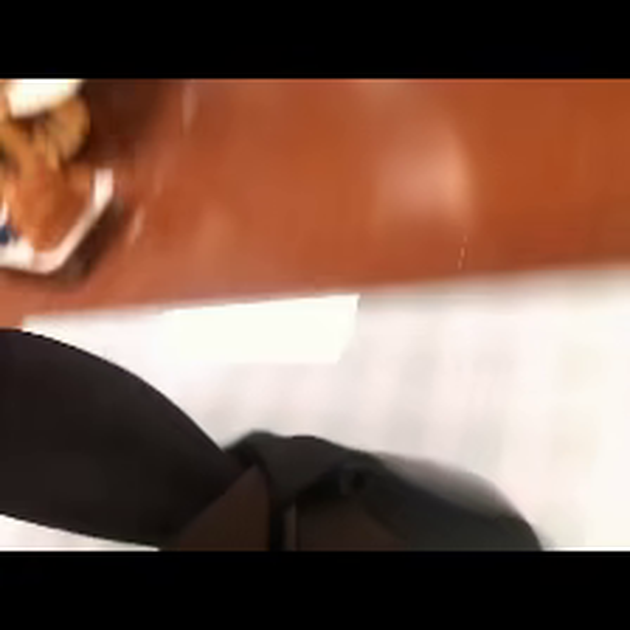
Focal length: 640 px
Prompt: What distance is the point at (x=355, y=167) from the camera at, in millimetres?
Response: Roughly 764 mm.

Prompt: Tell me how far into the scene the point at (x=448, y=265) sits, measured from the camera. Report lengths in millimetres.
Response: About 715 mm.

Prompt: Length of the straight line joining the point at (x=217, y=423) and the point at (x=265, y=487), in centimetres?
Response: It comes to 59.1 cm.

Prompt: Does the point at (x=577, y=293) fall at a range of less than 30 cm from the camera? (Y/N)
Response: N

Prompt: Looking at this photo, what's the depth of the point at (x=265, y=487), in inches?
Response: That's 6.7 in.

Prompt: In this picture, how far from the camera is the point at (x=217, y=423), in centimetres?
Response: I'd say 75.5 cm.

